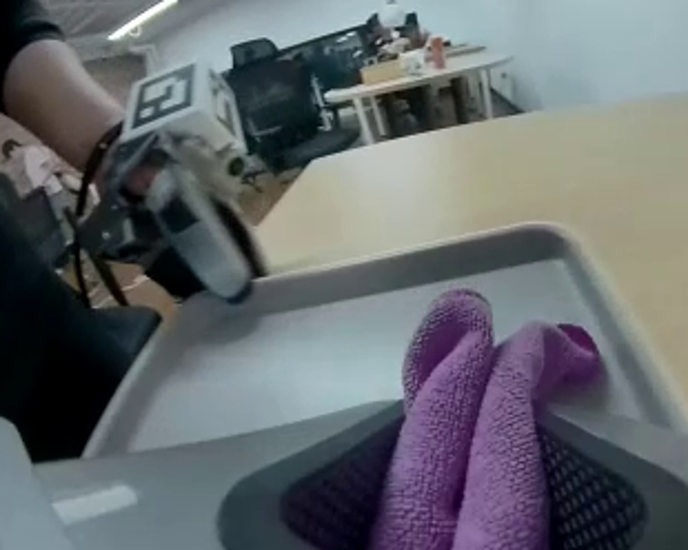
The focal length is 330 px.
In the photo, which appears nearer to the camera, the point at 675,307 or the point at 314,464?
the point at 314,464

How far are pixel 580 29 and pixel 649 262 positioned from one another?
172.4 centimetres

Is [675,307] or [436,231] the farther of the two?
[436,231]

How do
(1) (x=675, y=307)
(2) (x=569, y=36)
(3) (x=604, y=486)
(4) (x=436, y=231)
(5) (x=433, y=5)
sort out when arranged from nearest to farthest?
(3) (x=604, y=486)
(1) (x=675, y=307)
(4) (x=436, y=231)
(2) (x=569, y=36)
(5) (x=433, y=5)

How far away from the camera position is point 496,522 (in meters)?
0.065

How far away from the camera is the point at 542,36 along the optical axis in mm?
1509

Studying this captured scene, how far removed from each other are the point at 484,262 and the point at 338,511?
14.3 cm

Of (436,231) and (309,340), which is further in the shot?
(436,231)

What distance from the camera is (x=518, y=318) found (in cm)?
14.2

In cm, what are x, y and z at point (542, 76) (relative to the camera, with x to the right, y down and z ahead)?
(123.6, -135.2, 171.6)

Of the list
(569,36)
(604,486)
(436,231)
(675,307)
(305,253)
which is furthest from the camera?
(569,36)

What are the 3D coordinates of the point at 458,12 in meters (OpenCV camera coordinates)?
(1.210, -3.396, 3.384)

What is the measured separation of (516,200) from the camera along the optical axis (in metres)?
0.248

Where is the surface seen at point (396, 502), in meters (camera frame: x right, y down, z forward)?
(0.010, 0.059, 0.080)

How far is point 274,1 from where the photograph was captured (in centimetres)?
387.2

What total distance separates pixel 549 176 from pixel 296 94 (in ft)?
8.263

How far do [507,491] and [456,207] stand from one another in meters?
0.243

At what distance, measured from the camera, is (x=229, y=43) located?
4.247 metres

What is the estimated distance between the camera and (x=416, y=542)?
71 millimetres

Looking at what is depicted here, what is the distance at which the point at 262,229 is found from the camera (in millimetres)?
390

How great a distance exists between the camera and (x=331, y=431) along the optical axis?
0.294ft

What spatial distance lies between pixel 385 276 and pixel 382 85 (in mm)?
1418

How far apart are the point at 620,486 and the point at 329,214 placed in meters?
0.335
